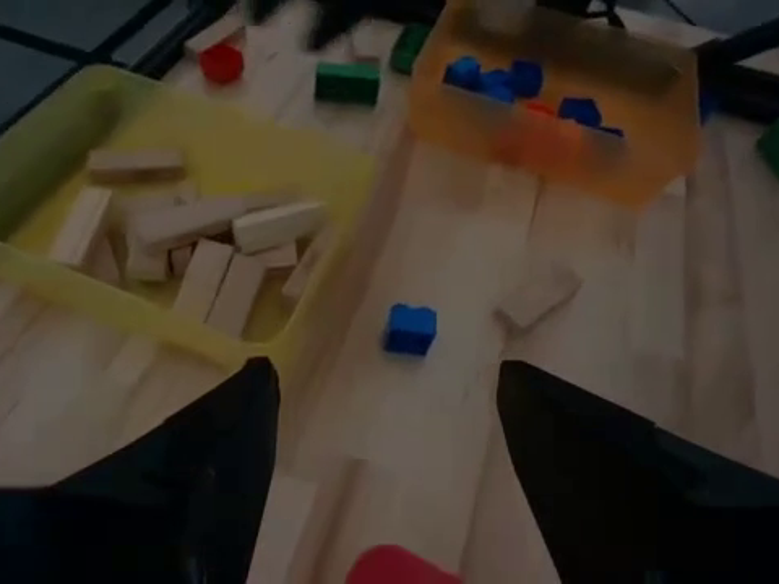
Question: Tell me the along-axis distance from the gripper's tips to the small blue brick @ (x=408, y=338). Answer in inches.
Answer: About 9.2 in.

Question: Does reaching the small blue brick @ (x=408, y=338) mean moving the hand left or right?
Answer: Right.

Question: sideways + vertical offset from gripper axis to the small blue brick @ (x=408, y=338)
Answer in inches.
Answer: Right 1.2 in, then down 3.7 in.

